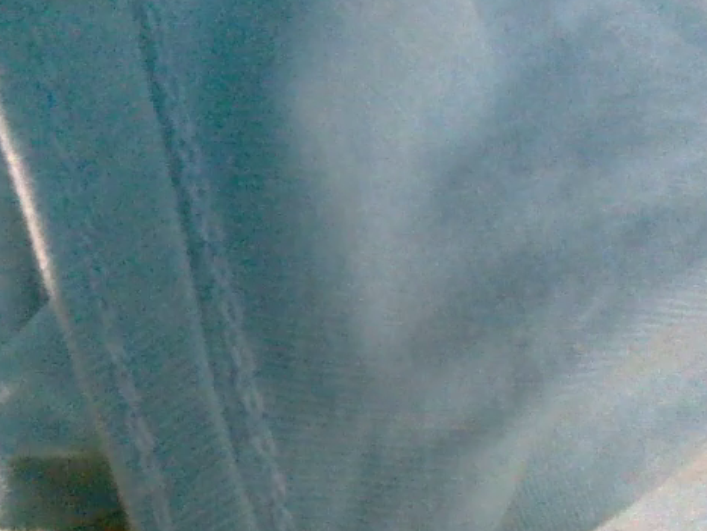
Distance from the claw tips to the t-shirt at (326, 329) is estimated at 1.5 inches.
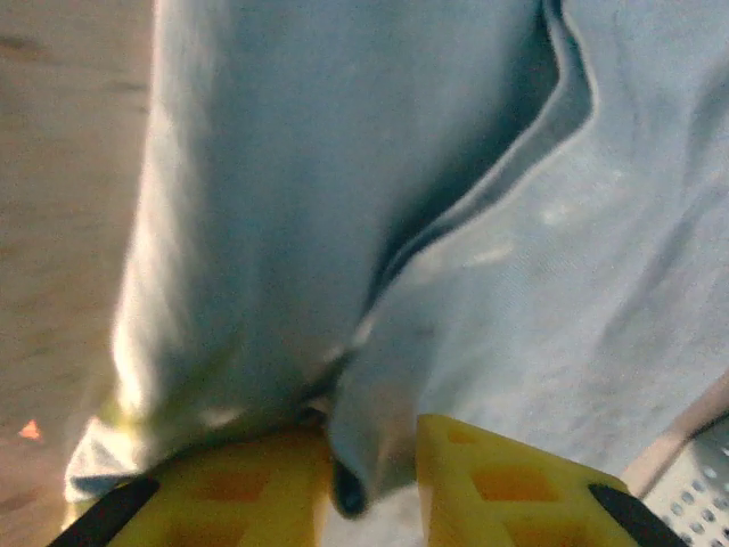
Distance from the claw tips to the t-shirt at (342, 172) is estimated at 2.2 inches.
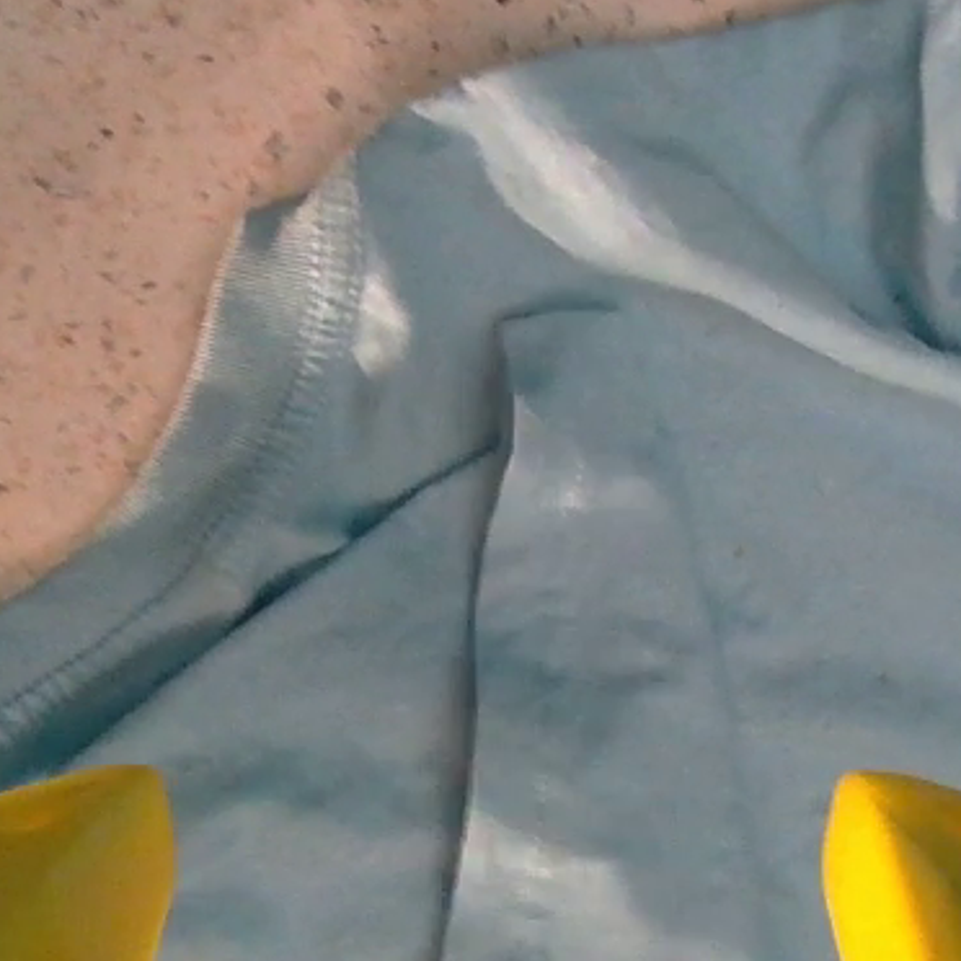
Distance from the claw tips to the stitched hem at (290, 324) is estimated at 5.3 inches.
